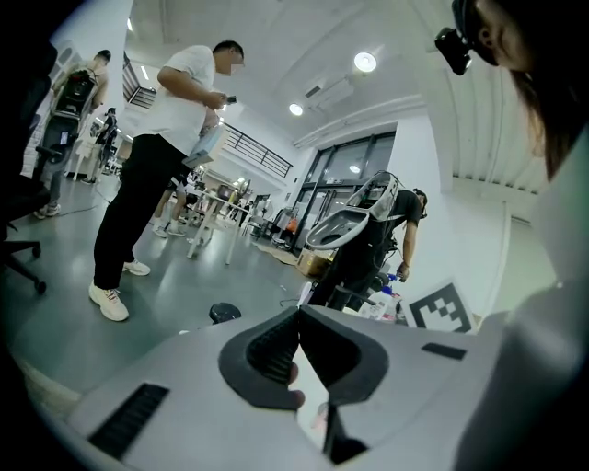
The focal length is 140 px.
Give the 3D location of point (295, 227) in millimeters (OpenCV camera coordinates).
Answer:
(-4, -320, 4591)

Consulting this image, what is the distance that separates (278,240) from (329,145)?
4159 millimetres

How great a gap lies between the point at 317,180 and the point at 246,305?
188.30 inches

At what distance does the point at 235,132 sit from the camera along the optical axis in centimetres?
447.9

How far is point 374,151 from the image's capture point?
3.344 meters

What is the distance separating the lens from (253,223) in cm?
449.5

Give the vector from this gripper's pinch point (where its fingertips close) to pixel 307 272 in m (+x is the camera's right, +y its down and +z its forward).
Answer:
(0.224, 0.644, 2.545)

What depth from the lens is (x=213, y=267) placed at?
1.417m

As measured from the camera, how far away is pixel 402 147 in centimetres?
232.9

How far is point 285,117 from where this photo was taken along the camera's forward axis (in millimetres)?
4672

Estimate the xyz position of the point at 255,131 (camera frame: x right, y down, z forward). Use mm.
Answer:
(-1698, -4454, 4835)

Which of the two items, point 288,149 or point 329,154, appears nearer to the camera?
point 329,154

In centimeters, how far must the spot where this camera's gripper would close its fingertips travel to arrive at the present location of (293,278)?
227.0

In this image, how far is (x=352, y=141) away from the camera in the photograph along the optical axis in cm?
399.6

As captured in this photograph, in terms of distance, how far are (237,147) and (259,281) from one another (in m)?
5.507

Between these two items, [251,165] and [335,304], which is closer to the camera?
[335,304]

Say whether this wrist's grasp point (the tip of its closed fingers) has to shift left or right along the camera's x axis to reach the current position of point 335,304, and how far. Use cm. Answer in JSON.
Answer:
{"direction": "right", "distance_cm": 8.4}

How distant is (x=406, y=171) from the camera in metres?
2.194

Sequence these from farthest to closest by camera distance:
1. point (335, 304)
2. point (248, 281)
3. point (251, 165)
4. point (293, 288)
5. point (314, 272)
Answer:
point (251, 165), point (314, 272), point (293, 288), point (248, 281), point (335, 304)

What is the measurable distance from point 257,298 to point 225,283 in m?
0.349

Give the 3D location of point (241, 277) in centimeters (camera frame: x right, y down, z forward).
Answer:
(-63.9, 47.3, 153.2)

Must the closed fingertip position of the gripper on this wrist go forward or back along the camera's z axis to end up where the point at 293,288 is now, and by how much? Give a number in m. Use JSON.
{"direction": "forward", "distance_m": 1.758}

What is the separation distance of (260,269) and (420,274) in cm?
246.5

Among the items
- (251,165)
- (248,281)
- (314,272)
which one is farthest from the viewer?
(251,165)

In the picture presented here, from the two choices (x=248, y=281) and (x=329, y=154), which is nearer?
(x=248, y=281)

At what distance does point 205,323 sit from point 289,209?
4.490 meters

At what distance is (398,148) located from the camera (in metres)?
2.395
